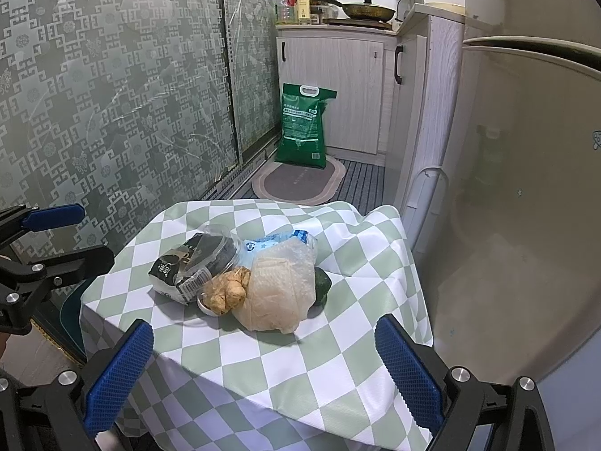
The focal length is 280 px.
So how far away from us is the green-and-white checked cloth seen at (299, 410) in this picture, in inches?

I'd estimate 6 in.

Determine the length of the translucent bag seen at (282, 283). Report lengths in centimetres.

Maybe 8 cm.

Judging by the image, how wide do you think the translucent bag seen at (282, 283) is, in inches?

Somewhere near 2 in.

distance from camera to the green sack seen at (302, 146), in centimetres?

The depth is 131 cm.

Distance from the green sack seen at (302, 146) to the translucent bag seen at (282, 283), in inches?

Approximately 49 in.

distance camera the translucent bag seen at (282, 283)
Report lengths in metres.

The camera is 0.19 m from the translucent bag seen at (282, 283).

